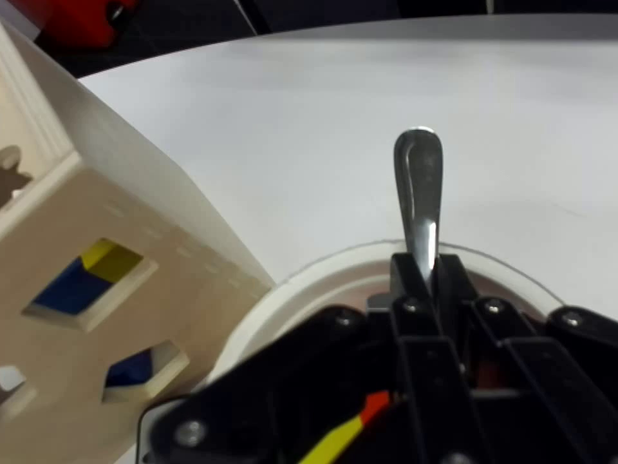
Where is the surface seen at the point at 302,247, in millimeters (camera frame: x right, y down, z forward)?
(-3, 9, 267)

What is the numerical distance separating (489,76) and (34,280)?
0.25 meters

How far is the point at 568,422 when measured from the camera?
0.08 meters

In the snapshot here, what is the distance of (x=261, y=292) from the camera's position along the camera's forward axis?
0.782 ft

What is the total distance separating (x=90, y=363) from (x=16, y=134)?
0.305 feet

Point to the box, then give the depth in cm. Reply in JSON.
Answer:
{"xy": [145, 309], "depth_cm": 19.7}

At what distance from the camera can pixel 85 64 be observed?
1.87 m

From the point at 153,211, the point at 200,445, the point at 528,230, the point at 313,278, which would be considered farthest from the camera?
the point at 528,230

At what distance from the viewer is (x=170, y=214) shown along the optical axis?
0.18m

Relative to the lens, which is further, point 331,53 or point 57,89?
point 331,53

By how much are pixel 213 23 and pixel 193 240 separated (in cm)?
167.2

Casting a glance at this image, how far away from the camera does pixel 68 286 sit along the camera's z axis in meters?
0.27

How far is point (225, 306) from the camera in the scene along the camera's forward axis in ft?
0.74

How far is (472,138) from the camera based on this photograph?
255mm

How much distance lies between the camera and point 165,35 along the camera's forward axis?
68.89 inches

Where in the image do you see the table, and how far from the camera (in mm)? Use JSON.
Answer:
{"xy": [566, 162], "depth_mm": 228}

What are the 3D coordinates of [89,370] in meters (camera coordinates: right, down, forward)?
(-0.089, 0.057, 0.199)

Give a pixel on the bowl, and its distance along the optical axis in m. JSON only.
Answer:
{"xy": [267, 325], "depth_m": 0.188}

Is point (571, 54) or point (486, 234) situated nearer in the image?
point (486, 234)

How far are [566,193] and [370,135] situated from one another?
114 mm

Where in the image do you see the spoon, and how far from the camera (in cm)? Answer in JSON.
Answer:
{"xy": [418, 183], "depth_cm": 17.6}
